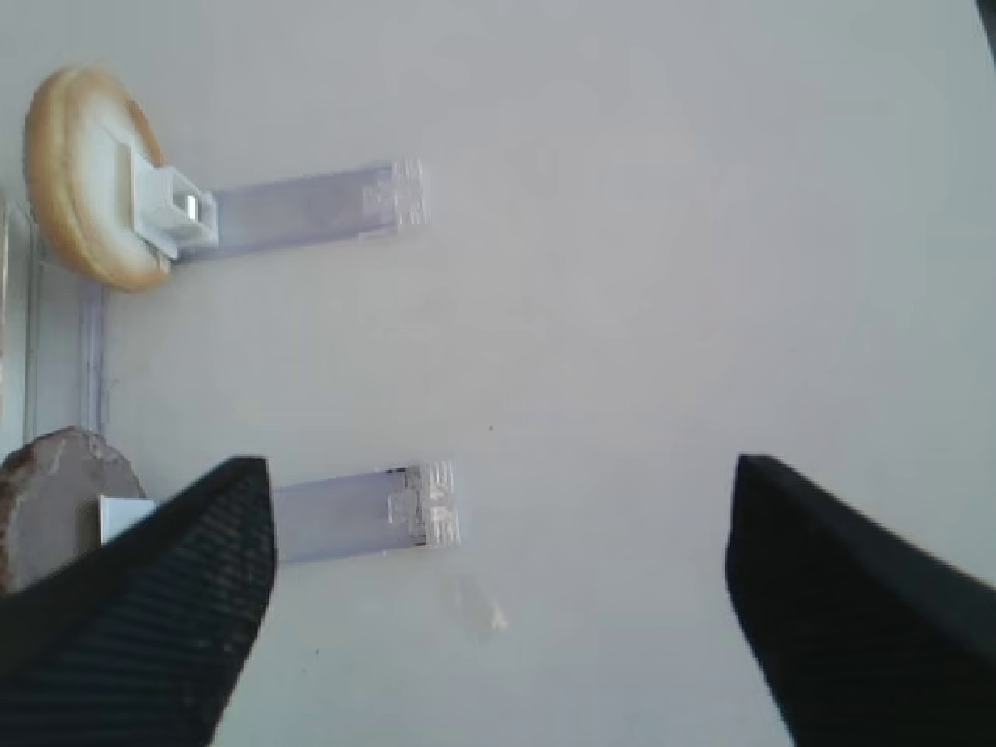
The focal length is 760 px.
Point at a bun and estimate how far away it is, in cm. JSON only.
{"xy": [81, 123], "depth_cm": 29.4}
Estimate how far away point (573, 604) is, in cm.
32.1
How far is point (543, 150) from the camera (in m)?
0.37
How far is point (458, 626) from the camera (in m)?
0.32
